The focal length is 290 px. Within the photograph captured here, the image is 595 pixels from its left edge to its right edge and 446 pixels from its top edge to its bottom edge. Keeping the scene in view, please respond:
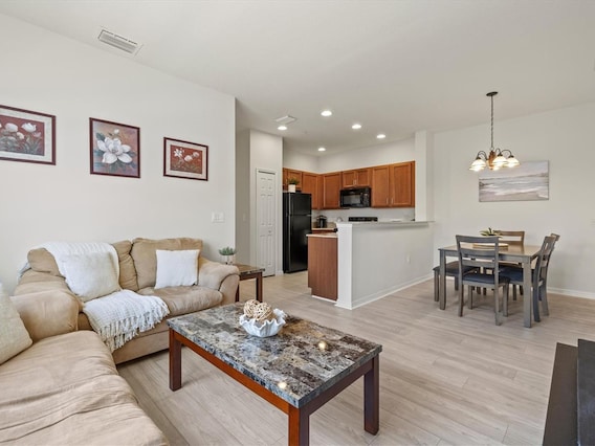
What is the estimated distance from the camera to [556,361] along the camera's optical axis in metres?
1.20

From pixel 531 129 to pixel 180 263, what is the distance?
211 inches

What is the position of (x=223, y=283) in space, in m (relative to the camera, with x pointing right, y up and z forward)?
(-0.71, -0.58, 2.78)

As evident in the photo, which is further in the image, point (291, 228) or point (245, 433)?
point (291, 228)

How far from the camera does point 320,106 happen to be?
4158 mm

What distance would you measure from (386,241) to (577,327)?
7.12ft

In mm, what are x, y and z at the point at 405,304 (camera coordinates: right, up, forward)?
(1414, -1061, 3834)

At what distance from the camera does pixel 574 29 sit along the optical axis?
248cm

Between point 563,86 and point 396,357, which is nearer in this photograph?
point 396,357

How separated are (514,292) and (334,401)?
355cm

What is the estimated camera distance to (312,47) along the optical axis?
9.00 ft

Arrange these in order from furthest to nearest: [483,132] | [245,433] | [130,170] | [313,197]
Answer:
[313,197] > [483,132] > [130,170] > [245,433]

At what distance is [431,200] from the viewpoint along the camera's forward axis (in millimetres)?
5416

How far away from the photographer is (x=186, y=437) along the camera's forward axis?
1.50 meters

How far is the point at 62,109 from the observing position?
2.61 metres

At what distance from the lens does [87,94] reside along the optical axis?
2751 mm

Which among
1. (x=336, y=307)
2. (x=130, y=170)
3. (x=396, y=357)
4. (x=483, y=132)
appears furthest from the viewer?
(x=483, y=132)

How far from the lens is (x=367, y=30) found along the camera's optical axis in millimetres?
2499

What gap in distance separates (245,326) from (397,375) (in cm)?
124

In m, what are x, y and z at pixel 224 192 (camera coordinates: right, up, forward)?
(-0.97, 0.41, 3.84)

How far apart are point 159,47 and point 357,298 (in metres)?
3.55

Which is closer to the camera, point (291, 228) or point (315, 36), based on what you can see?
point (315, 36)

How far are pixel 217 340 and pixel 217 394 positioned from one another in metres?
0.56
